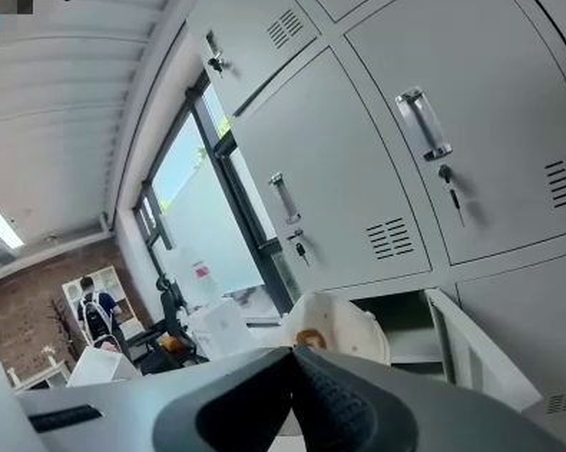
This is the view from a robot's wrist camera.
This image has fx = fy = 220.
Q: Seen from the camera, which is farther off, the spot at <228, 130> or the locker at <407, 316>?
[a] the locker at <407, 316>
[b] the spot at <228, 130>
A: b
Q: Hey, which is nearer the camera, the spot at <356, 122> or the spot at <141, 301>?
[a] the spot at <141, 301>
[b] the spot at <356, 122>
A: b
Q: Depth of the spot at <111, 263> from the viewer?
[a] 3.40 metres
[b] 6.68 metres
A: a
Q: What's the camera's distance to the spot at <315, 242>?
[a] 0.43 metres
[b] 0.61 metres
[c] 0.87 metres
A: a
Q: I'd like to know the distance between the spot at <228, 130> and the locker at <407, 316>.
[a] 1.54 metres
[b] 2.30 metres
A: a
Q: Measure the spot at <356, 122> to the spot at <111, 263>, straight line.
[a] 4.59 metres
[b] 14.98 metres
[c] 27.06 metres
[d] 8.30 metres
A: a
